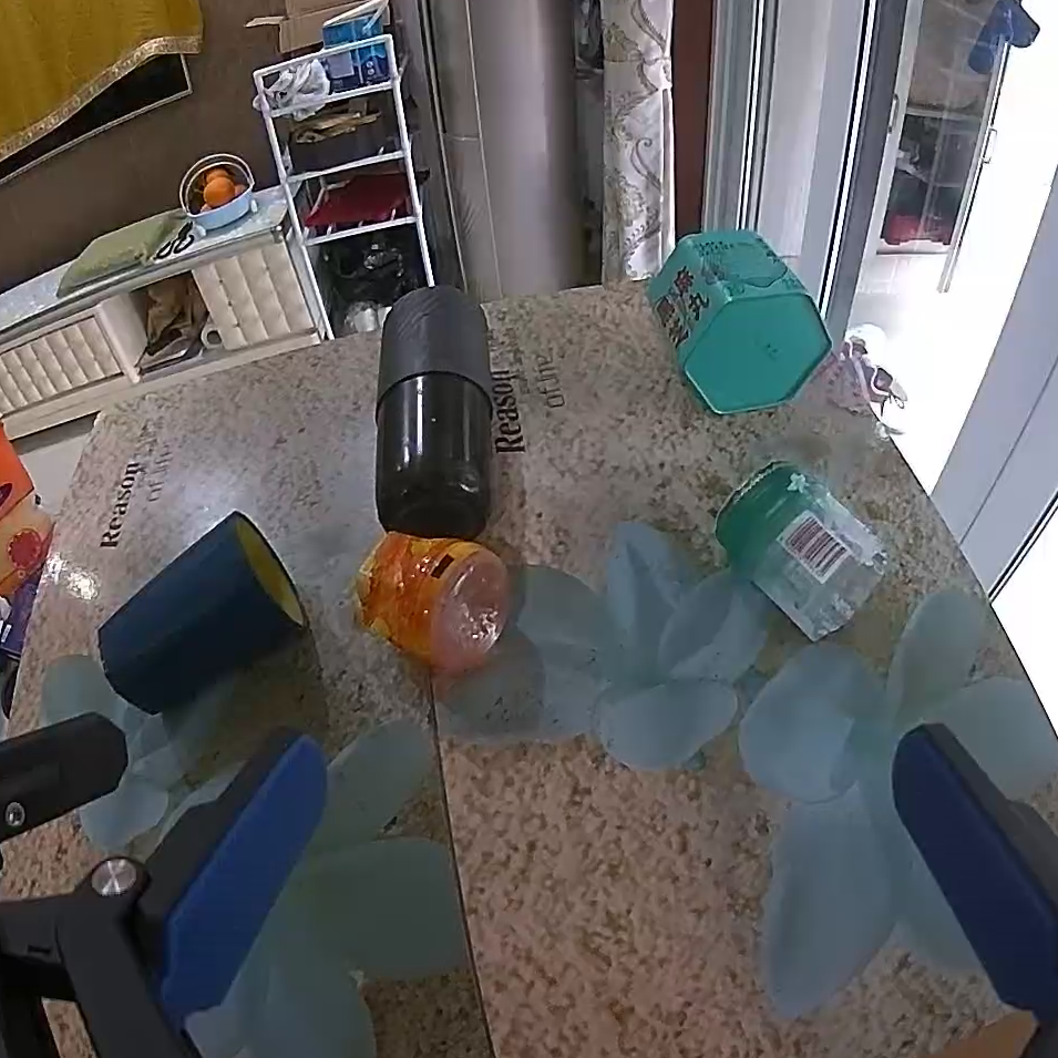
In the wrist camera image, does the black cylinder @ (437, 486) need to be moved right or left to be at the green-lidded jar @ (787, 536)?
right

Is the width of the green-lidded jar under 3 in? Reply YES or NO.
YES

